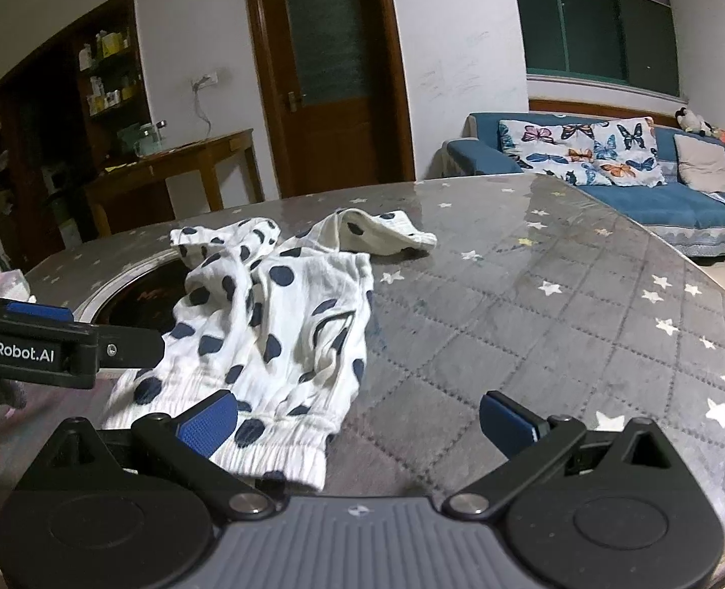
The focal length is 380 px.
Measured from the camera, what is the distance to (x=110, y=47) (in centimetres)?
171.0

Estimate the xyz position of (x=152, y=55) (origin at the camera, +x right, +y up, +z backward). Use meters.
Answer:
(-1.370, 1.579, -1.784)

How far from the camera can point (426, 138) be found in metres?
2.08

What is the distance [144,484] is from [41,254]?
391.8 centimetres

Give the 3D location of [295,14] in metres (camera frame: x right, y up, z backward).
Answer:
(-0.428, 1.817, -1.895)

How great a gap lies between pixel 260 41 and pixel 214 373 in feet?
7.51

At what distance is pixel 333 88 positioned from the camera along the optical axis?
214.0 cm

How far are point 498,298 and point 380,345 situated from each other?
0.11 m

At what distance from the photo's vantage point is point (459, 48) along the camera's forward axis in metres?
1.79

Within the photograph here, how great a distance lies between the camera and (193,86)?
1.92m

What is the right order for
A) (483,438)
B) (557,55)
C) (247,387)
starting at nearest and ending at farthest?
(483,438) < (247,387) < (557,55)

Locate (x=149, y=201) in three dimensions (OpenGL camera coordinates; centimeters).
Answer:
(-150.7, 66.5, -227.8)

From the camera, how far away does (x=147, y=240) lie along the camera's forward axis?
59.7 centimetres

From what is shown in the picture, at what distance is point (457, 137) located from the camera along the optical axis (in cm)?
205.6

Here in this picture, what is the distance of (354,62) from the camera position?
2.05 meters

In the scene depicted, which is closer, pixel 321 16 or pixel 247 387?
pixel 247 387

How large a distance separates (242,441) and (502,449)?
0.13 meters

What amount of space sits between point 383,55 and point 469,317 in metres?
2.32

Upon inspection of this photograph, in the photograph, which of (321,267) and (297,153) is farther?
(297,153)

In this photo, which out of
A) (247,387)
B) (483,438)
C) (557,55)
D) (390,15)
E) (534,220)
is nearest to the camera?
(483,438)

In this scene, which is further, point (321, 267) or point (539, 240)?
point (539, 240)

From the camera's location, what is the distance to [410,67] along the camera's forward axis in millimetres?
1867

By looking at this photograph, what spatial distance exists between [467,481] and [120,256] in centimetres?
62.2
